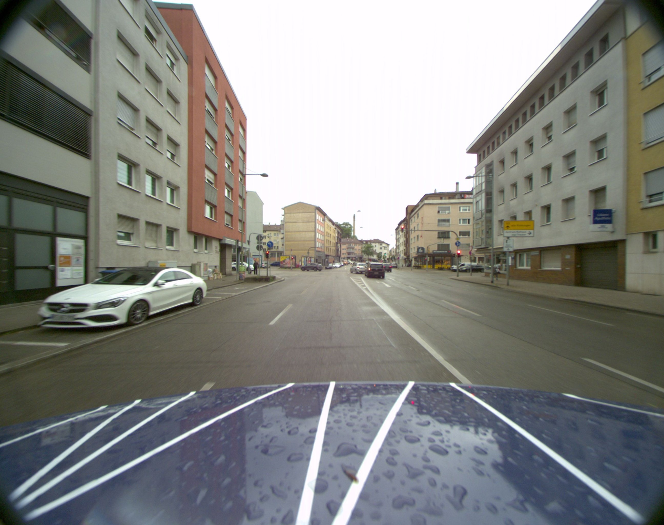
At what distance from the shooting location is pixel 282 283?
1972cm

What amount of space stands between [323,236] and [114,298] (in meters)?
72.3

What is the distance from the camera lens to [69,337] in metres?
5.30

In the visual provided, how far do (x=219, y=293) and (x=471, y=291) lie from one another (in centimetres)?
1481

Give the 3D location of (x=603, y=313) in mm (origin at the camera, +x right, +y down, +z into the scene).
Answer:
(9717, 1751, 8391)

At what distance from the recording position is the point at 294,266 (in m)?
54.5

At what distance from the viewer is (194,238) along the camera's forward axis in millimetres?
16865

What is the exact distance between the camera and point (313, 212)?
69.9 metres

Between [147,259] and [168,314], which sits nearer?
[168,314]

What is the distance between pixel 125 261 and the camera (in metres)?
11.0

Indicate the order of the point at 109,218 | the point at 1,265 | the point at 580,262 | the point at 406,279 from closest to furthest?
the point at 1,265, the point at 109,218, the point at 580,262, the point at 406,279

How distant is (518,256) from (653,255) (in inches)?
393

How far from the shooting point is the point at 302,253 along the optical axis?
70.7m

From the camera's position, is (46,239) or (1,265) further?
(46,239)

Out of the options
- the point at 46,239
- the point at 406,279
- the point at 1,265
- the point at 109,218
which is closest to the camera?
the point at 1,265

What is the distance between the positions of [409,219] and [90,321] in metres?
72.3

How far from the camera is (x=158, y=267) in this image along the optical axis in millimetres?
12412

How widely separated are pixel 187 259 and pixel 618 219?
25458 millimetres

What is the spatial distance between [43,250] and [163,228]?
19.6 feet

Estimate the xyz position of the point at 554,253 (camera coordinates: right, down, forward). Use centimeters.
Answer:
(1605, -85, 1692)

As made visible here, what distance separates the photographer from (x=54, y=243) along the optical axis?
8.19 meters

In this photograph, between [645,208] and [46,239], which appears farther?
[645,208]

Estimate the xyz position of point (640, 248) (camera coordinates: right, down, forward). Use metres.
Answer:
(15.10, -0.81, 11.46)
